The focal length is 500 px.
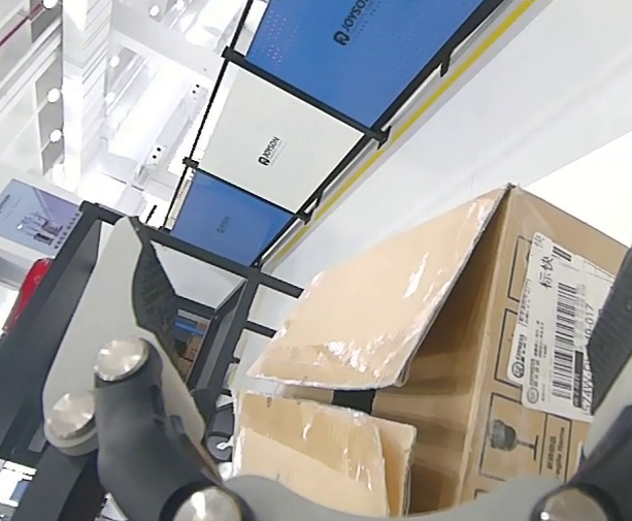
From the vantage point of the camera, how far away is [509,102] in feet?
6.09

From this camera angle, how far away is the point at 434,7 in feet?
7.49

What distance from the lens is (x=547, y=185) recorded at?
481 millimetres

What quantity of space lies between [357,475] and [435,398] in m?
0.05

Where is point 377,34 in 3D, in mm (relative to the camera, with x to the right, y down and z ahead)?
(280, -1122, 2455)

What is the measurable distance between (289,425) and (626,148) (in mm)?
344

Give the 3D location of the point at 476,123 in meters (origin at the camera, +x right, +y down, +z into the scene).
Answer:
(0.671, -0.547, 2.050)

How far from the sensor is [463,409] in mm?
221

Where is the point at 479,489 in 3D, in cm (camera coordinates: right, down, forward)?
(6.4, 9.3, 20.6)

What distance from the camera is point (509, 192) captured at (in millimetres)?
248

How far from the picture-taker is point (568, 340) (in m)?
0.23

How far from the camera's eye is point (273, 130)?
312.1cm

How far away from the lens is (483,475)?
20.8cm

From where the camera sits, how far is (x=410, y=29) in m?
2.41
